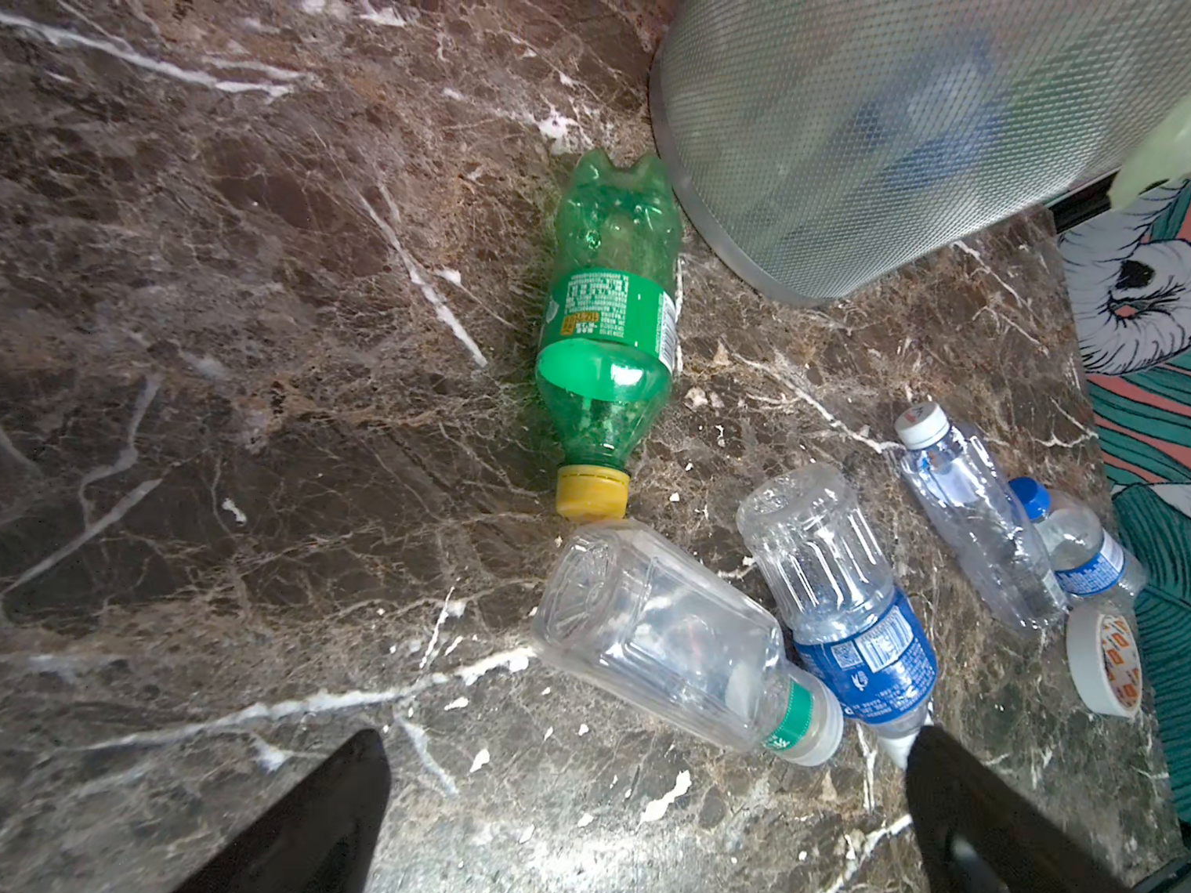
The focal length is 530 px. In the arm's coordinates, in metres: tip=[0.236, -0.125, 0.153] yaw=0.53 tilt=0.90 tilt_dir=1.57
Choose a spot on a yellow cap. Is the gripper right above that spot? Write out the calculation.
Yellow cap: at (592, 487)
Going straight down, the gripper lands at: (442, 681)
Gap right in the picture ≈ 0.041 m
Gap up in the picture ≈ 0.070 m
Picture right, in the arm's axes = (cos(yaw), sin(yaw)) = (cos(0.53), sin(0.53)) = (0.863, 0.506)
Picture up, in the arm's axes = (-sin(yaw), cos(yaw)) = (-0.506, 0.863)
Move = gap right × picture right + gap up × picture up = 0.041 × (0.863, 0.506) + 0.070 × (-0.506, 0.863) = (0.000, 0.081) m
New position = tip + move = (0.236, -0.125) + (0.000, 0.081) = (0.236, -0.044) m
Length of the move = √(0.000² + 0.081²) = 0.081 m
Lined up (within 0.02 m)? 0.081 ≥ 0.02, so no
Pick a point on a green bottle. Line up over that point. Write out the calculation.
Green bottle: at (608, 347)
Going straight down, the gripper lands at: (442, 681)
Gap right in the picture ≈ 0.039 m
Gap up in the picture ≈ 0.121 m
Picture right, in the arm's axes = (cos(yaw), sin(yaw)) = (cos(0.53), sin(0.53)) = (0.863, 0.506)
Picture up, in the arm's axes = (-sin(yaw), cos(yaw)) = (-0.506, 0.863)
Move = gap right × picture right + gap up × picture up = 0.039 × (0.863, 0.506) + 0.121 × (-0.506, 0.863) = (-0.028, 0.124) m
New position = tip + move = (0.236, -0.125) + (-0.028, 0.124) = (0.208, -0.001) m
Length of the move = √((-0.028)² + 0.124²) = 0.127 m
Already lined up (within 0.02 m)? 0.127 ≥ 0.02, so no
